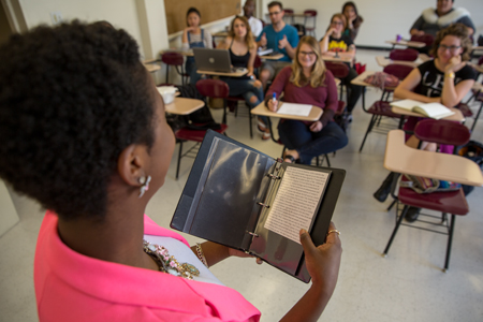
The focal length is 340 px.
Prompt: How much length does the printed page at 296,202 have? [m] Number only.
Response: 0.142

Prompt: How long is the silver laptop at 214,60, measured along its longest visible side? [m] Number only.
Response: 0.371

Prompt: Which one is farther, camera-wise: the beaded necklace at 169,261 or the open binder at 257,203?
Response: open binder

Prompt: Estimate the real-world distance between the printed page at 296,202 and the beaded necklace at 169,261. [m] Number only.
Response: 0.267

